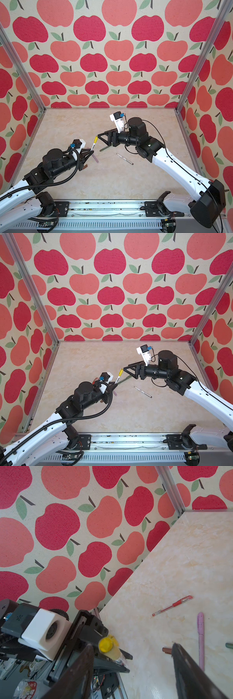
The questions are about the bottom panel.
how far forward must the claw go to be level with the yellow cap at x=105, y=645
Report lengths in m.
~0.024 m
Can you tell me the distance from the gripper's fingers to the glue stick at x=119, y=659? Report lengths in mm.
~78 mm
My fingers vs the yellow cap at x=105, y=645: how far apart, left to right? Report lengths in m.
0.025 m to the left
